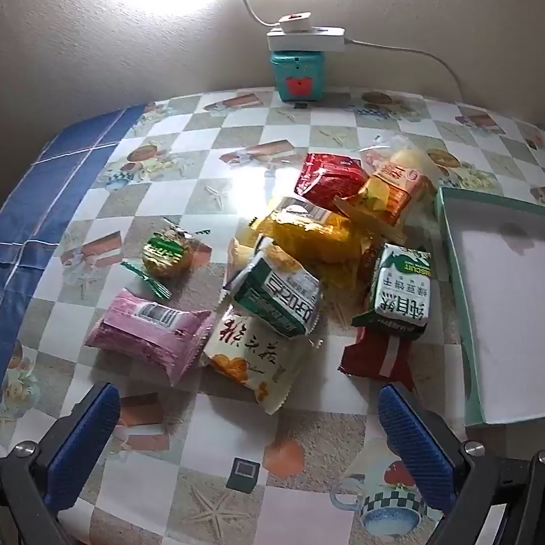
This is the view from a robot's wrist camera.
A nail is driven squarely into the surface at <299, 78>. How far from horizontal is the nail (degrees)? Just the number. 8
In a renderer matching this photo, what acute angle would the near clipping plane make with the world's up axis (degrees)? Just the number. 57
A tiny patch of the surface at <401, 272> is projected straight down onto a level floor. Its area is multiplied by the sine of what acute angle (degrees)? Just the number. 84
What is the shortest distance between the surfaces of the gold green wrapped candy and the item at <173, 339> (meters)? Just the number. 0.03
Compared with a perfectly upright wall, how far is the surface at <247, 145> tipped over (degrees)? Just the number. 90
